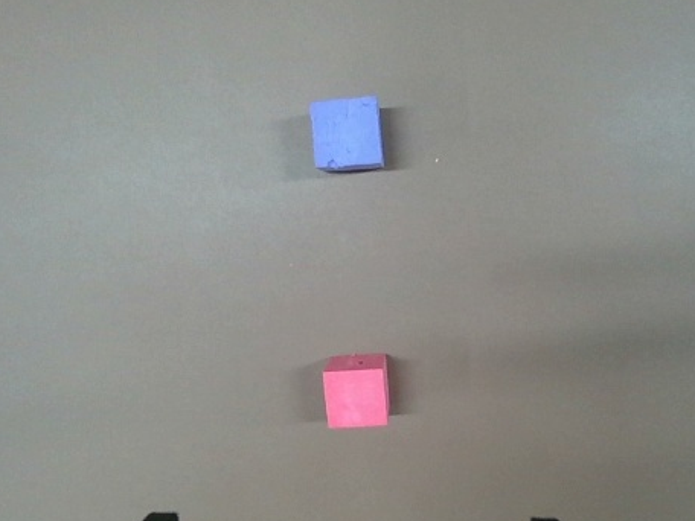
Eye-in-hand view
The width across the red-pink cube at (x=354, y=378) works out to 0.062m.
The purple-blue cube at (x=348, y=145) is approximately 0.062m in width.
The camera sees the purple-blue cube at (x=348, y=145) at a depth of 0.538m.
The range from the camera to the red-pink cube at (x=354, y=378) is 0.580m.
